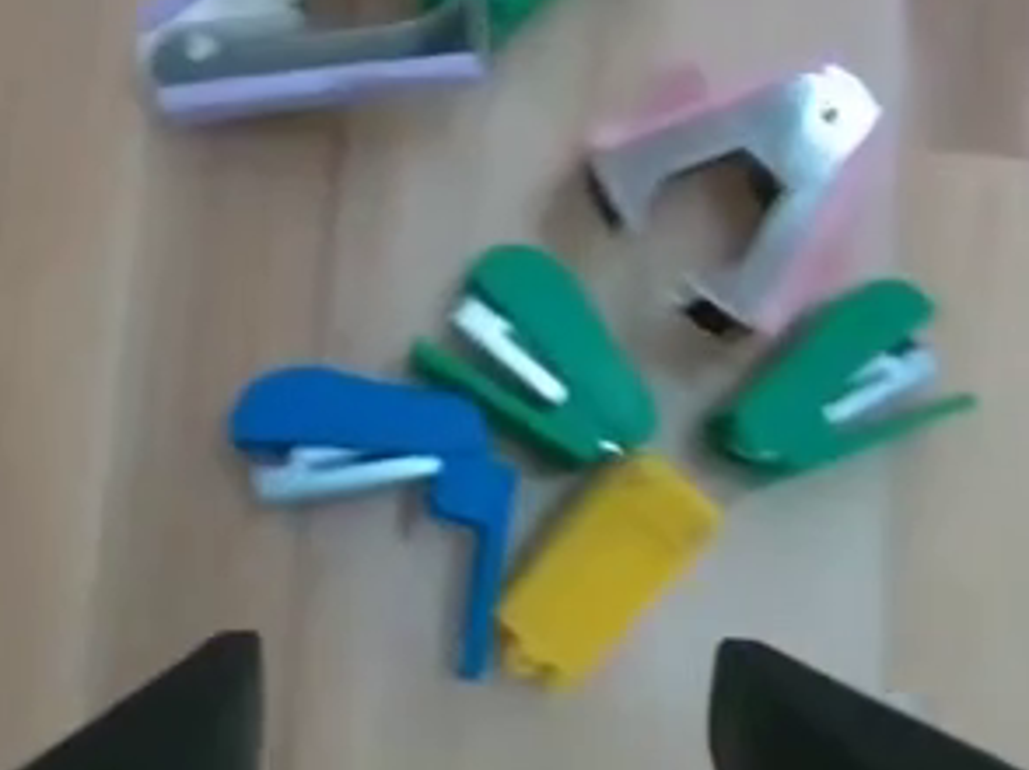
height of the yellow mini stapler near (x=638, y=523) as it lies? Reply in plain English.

As it sits, the yellow mini stapler near (x=638, y=523) is 2.2 cm tall.

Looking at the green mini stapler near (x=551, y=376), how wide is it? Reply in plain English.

The true width of the green mini stapler near (x=551, y=376) is 2.4 cm.

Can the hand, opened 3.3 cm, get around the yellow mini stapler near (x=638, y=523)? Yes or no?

yes

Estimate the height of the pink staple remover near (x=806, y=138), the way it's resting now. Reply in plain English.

The pink staple remover near (x=806, y=138) rises 2.1 cm from the table.

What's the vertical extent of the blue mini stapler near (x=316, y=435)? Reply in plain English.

The blue mini stapler near (x=316, y=435) rises 1.5 cm from the table.

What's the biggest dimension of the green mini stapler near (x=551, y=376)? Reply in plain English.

End to end, the green mini stapler near (x=551, y=376) spans about 3.6 cm.

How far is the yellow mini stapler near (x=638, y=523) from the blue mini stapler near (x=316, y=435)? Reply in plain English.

Measured point to point, the yellow mini stapler near (x=638, y=523) and the blue mini stapler near (x=316, y=435) are 5.0 cm apart.

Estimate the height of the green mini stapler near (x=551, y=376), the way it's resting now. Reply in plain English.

In this pose, the height of the green mini stapler near (x=551, y=376) is 1.5 cm.

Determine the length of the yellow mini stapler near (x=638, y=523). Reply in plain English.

In real life, the yellow mini stapler near (x=638, y=523) is about 4.0 cm long.

